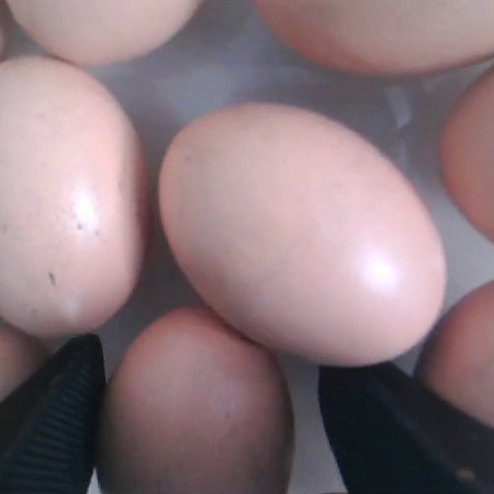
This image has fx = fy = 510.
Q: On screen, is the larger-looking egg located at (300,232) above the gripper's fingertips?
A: Yes.
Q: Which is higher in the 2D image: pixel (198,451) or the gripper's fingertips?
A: In the 2D image, the gripper's fingertips appear higher than pixel (198,451).
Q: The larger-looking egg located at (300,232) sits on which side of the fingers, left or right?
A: For the larger-looking egg located at (300,232), it's right.
